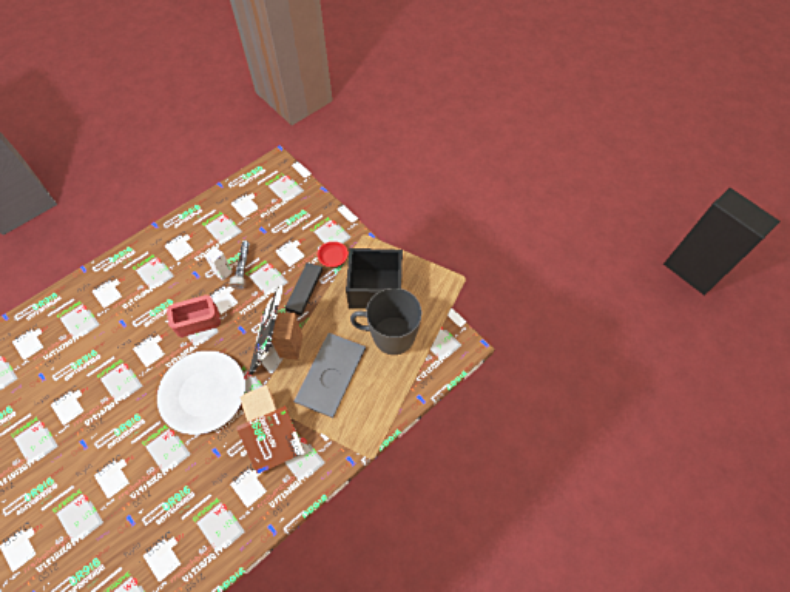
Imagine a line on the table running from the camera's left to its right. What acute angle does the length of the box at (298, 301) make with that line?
71°
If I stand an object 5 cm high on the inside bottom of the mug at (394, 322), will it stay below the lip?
yep
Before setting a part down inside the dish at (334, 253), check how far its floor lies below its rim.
1 cm
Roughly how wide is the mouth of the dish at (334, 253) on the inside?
5 cm
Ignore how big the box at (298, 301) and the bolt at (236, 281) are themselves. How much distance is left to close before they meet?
9 cm
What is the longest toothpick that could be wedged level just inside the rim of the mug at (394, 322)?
9 cm
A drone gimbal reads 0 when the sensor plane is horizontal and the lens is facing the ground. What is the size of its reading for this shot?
28°
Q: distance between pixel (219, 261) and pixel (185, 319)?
12 cm
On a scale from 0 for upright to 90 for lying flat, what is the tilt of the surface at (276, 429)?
50°
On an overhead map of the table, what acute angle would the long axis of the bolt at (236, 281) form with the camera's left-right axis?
88°
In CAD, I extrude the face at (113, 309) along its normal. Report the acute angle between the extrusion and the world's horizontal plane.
90°
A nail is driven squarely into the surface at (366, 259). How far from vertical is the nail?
90°
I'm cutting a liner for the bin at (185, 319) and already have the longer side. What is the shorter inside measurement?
3 cm
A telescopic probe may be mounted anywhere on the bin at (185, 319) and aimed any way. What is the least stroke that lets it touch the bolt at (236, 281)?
4 cm
